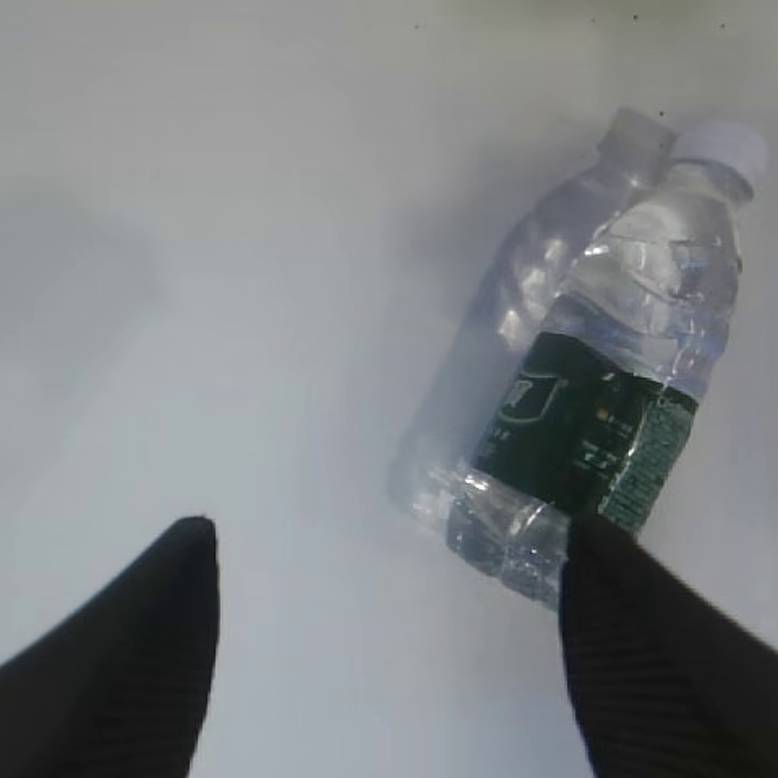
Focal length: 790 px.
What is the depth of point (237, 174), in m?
0.308
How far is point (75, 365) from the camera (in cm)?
30.1
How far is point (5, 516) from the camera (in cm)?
29.7
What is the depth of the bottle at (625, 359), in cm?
26.9
